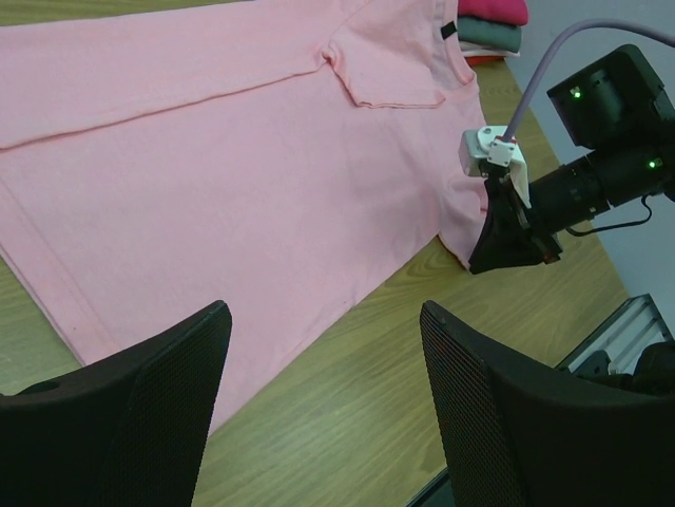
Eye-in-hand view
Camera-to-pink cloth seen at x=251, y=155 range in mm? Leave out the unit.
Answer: 400
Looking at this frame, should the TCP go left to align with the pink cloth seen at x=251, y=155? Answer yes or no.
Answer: Yes.
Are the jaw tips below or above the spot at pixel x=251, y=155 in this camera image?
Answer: Below.
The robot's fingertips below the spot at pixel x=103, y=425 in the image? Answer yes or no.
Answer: No.
